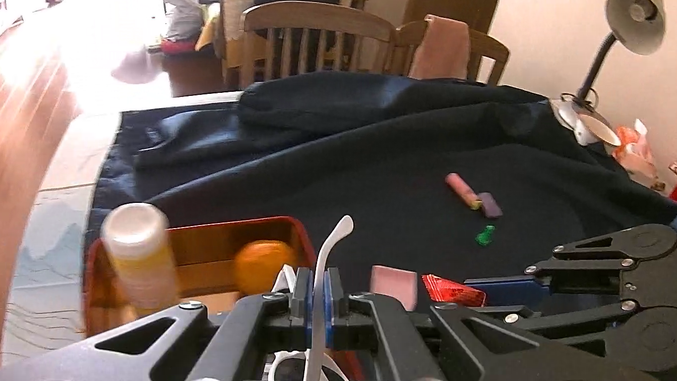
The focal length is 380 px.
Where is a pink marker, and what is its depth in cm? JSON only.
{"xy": [459, 185], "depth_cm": 48.5}
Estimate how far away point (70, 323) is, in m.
0.275
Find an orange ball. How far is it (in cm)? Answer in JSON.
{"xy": [260, 261], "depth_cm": 29.7}
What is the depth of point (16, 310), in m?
0.266
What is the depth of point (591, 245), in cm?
18.8
